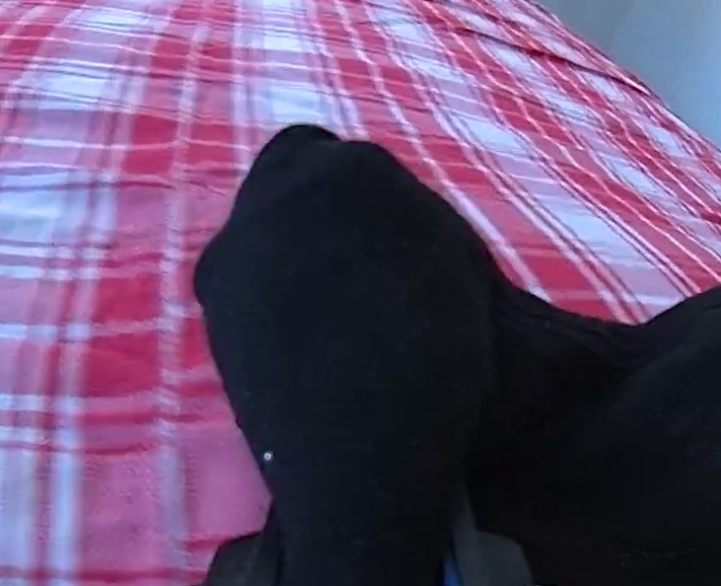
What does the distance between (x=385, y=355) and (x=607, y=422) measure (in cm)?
8.5

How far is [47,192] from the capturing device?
0.934 ft

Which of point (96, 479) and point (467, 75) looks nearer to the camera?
point (96, 479)

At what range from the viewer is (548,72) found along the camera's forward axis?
766 mm

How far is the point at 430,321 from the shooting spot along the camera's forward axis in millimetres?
113

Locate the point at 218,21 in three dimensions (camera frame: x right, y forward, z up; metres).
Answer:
(-0.142, 0.556, 0.275)

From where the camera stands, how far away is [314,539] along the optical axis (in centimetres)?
9.0

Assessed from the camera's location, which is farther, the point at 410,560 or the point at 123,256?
the point at 123,256

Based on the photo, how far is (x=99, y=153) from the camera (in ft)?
1.06

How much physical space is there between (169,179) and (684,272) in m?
0.31

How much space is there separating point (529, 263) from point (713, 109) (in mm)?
1756

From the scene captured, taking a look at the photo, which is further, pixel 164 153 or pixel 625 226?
pixel 625 226

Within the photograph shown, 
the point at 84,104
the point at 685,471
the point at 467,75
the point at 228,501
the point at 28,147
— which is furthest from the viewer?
the point at 467,75

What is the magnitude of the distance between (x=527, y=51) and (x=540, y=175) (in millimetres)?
481

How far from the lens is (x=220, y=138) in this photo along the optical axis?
36.7 cm

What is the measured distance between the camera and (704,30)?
1.62m

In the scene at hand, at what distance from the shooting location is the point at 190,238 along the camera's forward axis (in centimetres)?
27.8

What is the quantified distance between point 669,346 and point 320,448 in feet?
0.43

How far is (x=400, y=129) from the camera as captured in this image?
0.44 m

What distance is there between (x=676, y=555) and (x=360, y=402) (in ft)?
0.33

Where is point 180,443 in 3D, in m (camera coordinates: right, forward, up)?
(-0.061, 0.196, -0.051)

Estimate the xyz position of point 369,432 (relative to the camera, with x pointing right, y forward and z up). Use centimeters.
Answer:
(0.1, 10.0, -2.3)

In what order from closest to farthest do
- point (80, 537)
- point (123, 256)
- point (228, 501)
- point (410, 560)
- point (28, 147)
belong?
1. point (410, 560)
2. point (80, 537)
3. point (228, 501)
4. point (123, 256)
5. point (28, 147)
